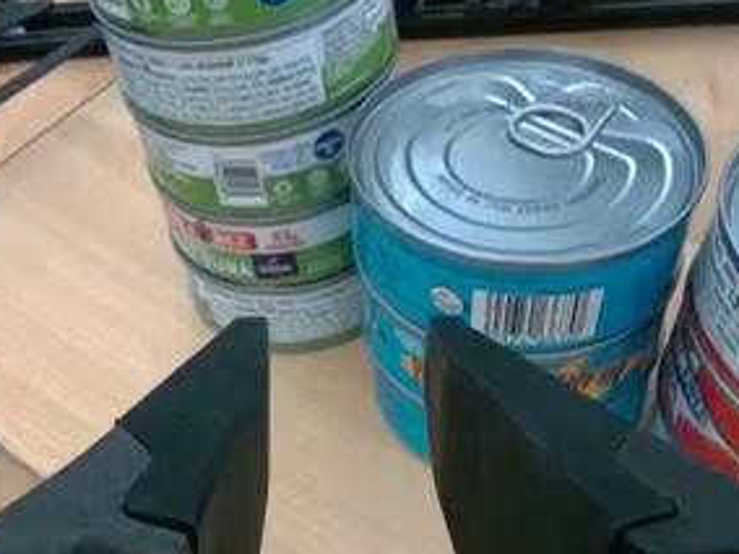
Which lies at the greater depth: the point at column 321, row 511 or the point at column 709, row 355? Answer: point at column 321, row 511
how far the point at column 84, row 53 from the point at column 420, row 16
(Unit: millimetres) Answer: 307
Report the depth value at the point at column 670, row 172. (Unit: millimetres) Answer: 209
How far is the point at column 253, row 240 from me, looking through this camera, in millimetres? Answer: 257
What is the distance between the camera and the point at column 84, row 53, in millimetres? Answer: 743
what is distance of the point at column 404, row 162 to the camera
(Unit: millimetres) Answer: 214
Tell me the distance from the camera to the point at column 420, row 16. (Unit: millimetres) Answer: 706
